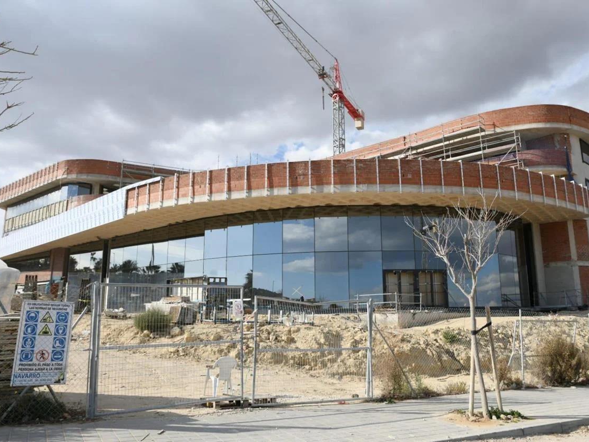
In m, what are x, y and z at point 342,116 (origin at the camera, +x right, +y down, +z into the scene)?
(8.04, -17.69, 77.72)

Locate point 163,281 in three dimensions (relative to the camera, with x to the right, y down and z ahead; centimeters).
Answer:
(-841, 388, 2983)

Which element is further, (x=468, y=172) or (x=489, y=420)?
(x=468, y=172)

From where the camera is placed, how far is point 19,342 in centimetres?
723

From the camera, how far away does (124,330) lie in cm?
1813

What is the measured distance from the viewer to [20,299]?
26355 millimetres

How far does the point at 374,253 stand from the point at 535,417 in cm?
1627

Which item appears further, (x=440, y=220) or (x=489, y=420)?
(x=440, y=220)

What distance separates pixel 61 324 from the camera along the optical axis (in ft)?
25.5

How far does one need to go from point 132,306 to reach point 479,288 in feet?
63.8

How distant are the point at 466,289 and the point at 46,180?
35.6 m

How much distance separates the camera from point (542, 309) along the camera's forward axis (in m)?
27.7

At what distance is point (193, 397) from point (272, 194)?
13.0m

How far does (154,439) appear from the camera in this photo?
6.58 meters

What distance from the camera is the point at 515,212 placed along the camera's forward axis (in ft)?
86.9

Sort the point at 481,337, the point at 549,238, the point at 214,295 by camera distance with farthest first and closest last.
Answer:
the point at 549,238 > the point at 481,337 > the point at 214,295

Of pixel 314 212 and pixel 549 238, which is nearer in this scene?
pixel 314 212

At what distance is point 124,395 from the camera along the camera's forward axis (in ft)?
35.2

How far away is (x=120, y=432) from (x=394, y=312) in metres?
16.0

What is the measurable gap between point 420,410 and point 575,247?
25462 millimetres

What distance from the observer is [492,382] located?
12.6 metres

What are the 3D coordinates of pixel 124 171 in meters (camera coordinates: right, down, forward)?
(-14.15, -4.09, 38.59)

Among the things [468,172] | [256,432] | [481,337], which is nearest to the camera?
[256,432]
